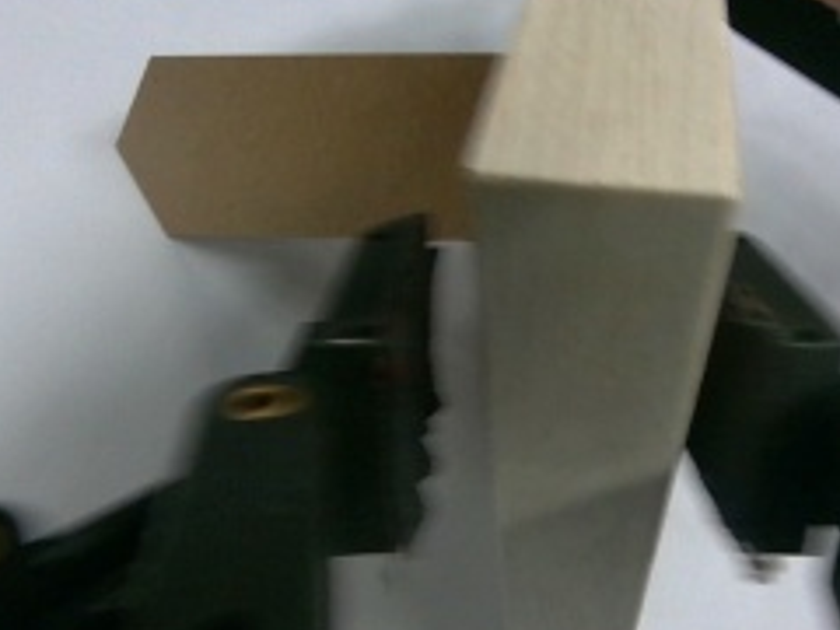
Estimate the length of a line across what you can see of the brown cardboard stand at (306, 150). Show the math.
Actual span ~ 5.4 cm
Opposite edges: (305, 58), (308, 236)
Span in pixels = sqrt((308 - 305)**2 + (236 - 58)**2) = 178 px
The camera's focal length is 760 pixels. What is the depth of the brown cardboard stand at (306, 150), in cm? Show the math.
Distance = focal length * actual span / span in pixels = 760 * 5.4 / 178 = 23.1 cm
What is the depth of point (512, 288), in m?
0.068
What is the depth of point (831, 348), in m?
0.074
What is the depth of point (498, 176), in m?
0.061
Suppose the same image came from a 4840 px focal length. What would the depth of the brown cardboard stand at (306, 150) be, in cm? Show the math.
Distance = focal length * actual span / span in pixels = 4840 * 5.4 / 178 = 146.8 cm
